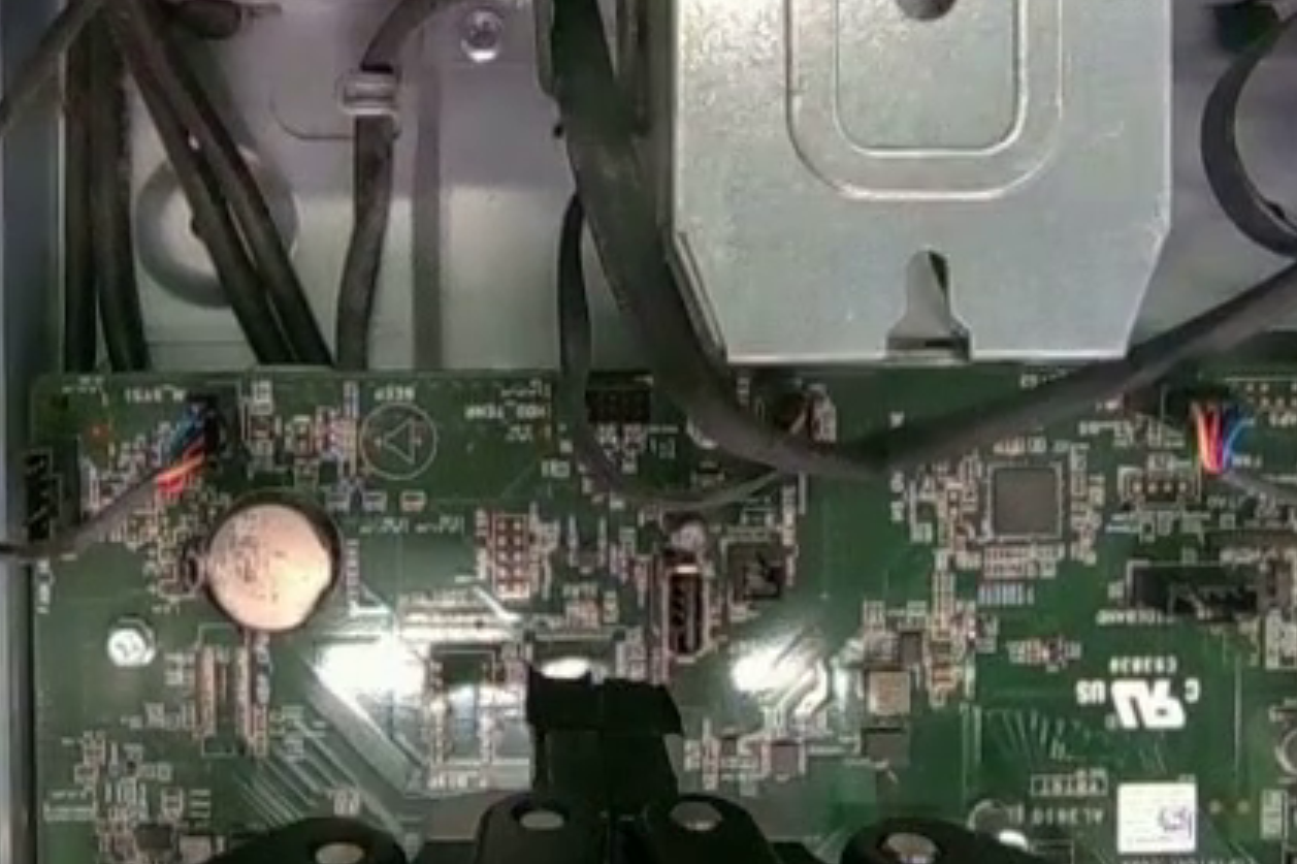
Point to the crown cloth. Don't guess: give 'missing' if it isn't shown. missing
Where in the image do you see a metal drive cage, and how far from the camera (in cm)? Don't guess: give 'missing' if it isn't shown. (x=917, y=29), 12 centimetres
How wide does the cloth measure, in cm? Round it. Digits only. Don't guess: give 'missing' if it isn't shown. missing
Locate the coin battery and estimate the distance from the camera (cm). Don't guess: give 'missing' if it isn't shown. (x=270, y=562), 19 centimetres
